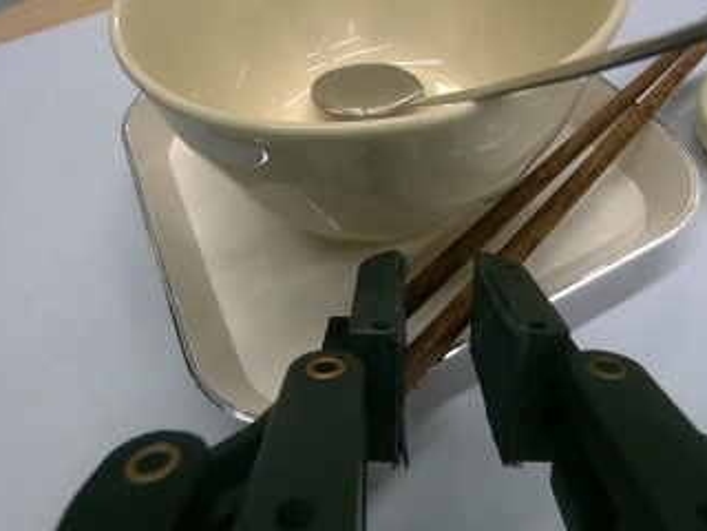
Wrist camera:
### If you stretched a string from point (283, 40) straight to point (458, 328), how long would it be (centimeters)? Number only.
12.0

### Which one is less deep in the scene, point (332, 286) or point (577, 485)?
point (577, 485)

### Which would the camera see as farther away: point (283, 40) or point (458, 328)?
point (283, 40)

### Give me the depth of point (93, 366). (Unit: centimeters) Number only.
14.4

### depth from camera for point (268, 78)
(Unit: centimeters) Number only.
16.3

